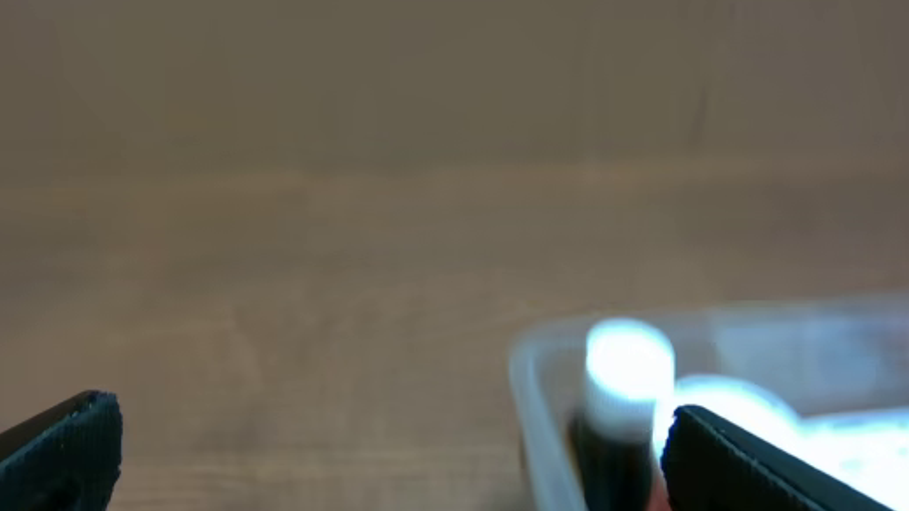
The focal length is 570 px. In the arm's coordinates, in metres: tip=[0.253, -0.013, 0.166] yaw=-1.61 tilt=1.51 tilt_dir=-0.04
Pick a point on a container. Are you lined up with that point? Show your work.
Container: at (848, 355)
Where the gripper would land if lowered vertically: below the image
Offset right in the image ≈ 0.191 m
Offset up in the image ≈ 0.115 m
Image right, in the arm's axes = (cos(yaw), sin(yaw)) = (cos(-1.61), sin(-1.61)) = (-0.039, -0.999)
Image up, in the arm's axes = (-sin(yaw), cos(yaw)) = (0.999, -0.039)
Move = offset right × image right + offset up × image up = 0.191 × (-0.039, -0.999) + 0.115 × (0.999, -0.039) = (0.107, -0.195) m
Goal = tip + move = (0.253, -0.013) + (0.107, -0.195) = (0.360, -0.208) m
Distance to move = √(0.107² + (-0.195)²) = 0.222 m
Lined up (within 0.02 m)? 0.222 ≥ 0.02, so no
